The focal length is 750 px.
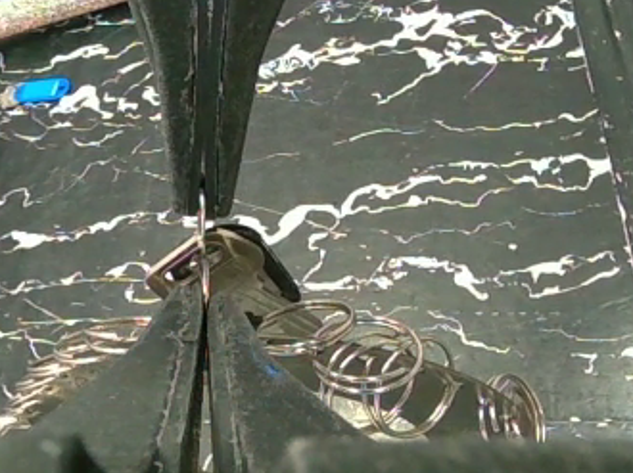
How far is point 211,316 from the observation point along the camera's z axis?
0.422 ft

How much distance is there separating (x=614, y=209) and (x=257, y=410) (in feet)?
1.166

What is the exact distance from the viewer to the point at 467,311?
39.1 cm

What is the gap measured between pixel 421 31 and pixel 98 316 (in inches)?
10.95

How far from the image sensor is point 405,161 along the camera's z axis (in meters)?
0.450

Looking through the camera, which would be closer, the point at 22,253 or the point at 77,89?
the point at 22,253

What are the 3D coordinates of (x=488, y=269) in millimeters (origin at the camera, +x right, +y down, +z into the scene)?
(87, 16, 401)

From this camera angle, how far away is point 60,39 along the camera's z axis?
0.600 meters

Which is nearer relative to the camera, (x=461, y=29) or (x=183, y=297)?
(x=183, y=297)

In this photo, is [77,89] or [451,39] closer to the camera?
[451,39]

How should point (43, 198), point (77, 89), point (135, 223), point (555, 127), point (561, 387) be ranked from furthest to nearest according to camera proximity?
point (77, 89), point (43, 198), point (135, 223), point (555, 127), point (561, 387)

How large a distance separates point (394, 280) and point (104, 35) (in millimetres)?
334

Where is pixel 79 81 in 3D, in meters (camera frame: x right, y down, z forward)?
(-0.184, -0.121, 0.564)

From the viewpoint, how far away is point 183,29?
123 millimetres

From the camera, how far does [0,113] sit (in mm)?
566

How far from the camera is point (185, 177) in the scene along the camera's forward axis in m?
0.144

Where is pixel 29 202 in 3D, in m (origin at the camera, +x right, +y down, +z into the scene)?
(-0.201, -0.024, 0.506)

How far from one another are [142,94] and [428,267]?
255 millimetres

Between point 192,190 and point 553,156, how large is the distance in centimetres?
32.3

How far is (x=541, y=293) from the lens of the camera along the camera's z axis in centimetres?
38.7

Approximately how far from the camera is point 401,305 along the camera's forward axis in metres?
0.401

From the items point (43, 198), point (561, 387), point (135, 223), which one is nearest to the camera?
point (561, 387)

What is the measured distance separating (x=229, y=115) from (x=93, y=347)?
317 millimetres
